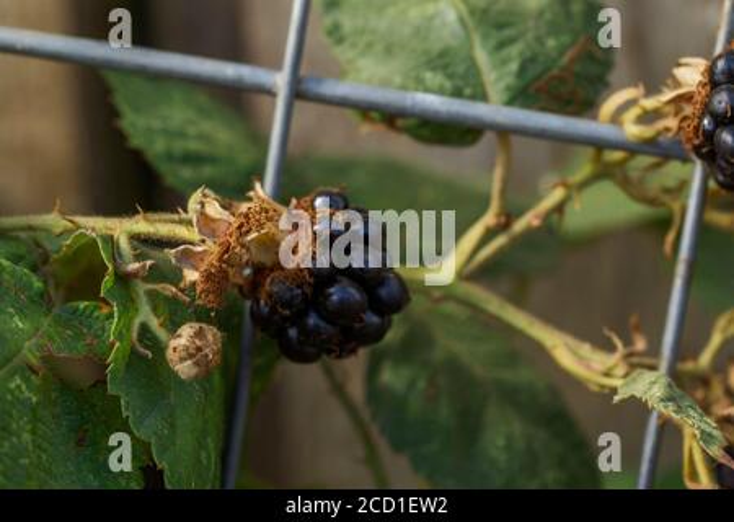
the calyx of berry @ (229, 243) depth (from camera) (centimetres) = 25.1
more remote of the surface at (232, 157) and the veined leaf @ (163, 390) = surface at (232, 157)
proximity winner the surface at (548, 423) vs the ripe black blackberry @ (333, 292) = ripe black blackberry @ (333, 292)
